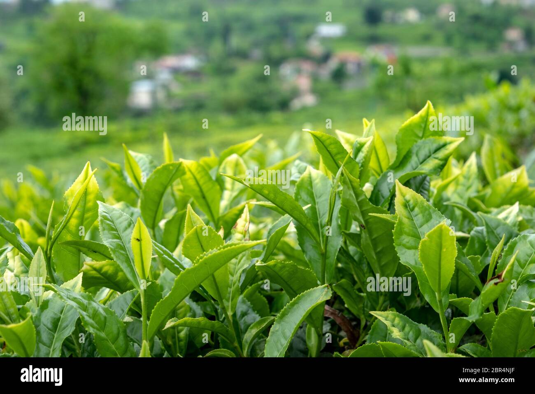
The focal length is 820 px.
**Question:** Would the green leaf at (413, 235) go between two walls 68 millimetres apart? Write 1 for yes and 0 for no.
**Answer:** 1

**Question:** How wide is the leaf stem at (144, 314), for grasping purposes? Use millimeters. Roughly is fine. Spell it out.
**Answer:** Three millimetres

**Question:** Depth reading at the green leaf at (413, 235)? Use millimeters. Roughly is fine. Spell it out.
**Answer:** Four hundred sixty-seven millimetres

